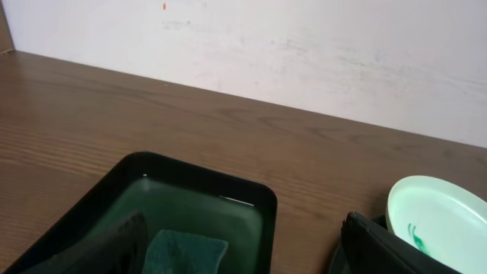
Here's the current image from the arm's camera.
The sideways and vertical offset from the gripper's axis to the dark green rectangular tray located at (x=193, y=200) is 6.3 centimeters to the left and 13.0 centimeters down.
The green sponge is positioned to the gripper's left.
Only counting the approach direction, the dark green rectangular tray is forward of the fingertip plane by 16.6 centimeters.
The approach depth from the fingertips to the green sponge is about 9.2 centimeters.
